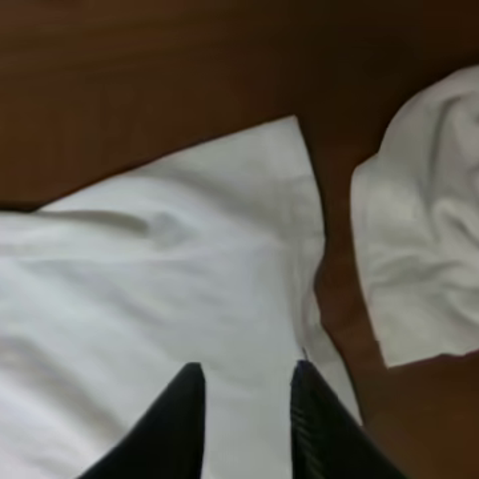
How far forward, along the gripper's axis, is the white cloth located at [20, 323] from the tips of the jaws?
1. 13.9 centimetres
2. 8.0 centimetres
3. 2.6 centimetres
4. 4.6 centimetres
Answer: 1. 13.9 centimetres
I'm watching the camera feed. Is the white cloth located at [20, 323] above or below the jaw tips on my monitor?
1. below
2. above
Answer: 2. above
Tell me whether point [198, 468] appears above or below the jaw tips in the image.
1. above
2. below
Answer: 2. below
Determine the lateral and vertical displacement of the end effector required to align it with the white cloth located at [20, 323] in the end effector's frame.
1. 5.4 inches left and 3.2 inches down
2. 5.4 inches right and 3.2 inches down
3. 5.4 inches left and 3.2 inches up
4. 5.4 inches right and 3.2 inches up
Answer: 1. 5.4 inches left and 3.2 inches down
